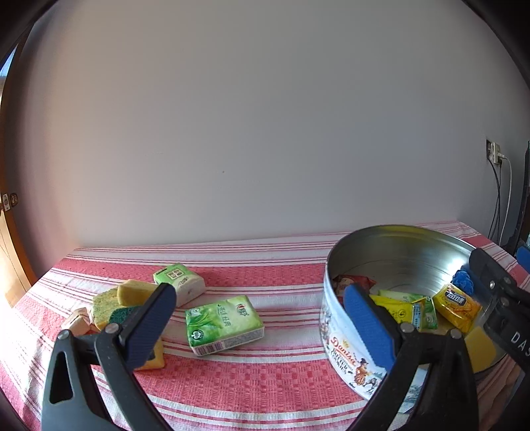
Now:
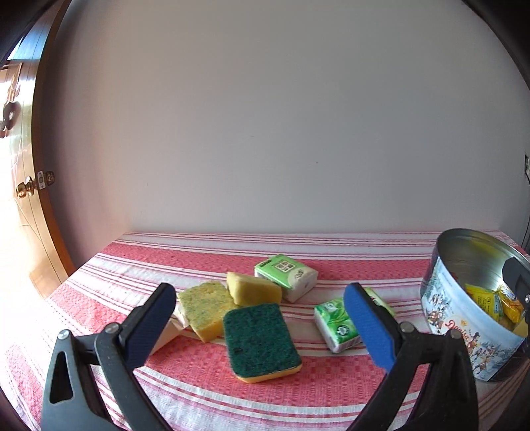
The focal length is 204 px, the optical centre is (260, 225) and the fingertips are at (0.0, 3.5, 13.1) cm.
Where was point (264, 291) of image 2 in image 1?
[141, 295]
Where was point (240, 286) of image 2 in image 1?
[121, 290]
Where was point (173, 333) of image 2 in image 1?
[85, 327]
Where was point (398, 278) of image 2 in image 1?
[300, 284]
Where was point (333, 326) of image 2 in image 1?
[189, 329]
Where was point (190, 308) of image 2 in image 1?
[97, 308]
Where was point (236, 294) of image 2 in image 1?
[118, 296]
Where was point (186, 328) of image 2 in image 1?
[91, 323]
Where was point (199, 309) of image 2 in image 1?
[102, 309]
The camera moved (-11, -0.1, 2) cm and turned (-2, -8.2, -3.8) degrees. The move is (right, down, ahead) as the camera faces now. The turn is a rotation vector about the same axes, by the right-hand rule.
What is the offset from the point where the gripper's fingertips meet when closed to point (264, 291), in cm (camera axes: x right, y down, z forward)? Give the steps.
In image 1: (141, 295)
Lens distortion: too large to triangulate
Depth by eye ~ 18.3 cm
Right of the camera ~ 0.4 cm
Down from the camera ~ 6.2 cm
Offset = (right, down, depth) - fingertips = (0.4, 6.2, 18.3) - (0.0, 3.5, 13.1) = (0.4, 2.7, 5.2) cm
Between the fingers? no
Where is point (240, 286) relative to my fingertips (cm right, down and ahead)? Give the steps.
In image 1: (121, 290)
Lens distortion: too large to triangulate
Depth by eye ~ 17.4 cm
Right of the camera ~ -1.7 cm
Down from the camera ~ 5.5 cm
Offset = (right, down, depth) - fingertips = (-1.7, 5.5, 17.4) - (0.0, 3.5, 13.1) = (-1.7, 2.0, 4.3) cm
Between the fingers? no
